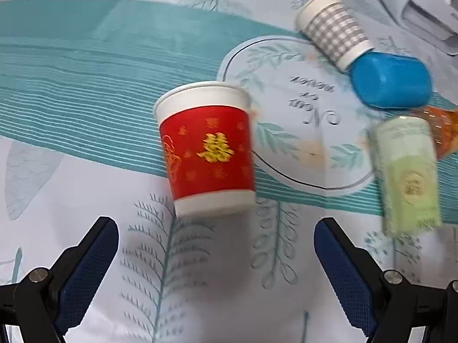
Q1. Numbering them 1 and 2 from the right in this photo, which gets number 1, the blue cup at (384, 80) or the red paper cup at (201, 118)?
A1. the blue cup

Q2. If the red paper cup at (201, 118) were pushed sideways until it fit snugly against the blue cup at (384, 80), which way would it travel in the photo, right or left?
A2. right

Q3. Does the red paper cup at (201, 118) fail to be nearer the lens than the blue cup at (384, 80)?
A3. no

